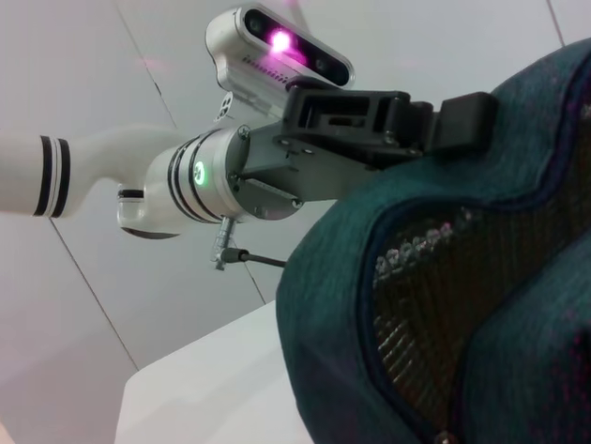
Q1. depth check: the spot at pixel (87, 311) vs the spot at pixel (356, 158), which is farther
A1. The spot at pixel (87, 311).

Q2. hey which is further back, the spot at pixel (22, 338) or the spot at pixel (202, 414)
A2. The spot at pixel (22, 338).

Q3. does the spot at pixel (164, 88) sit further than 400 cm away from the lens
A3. Nope.

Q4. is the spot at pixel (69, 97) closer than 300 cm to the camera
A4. Yep.

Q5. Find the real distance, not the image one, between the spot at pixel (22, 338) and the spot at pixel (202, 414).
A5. 123 cm.

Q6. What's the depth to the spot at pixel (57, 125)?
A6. 153 cm.

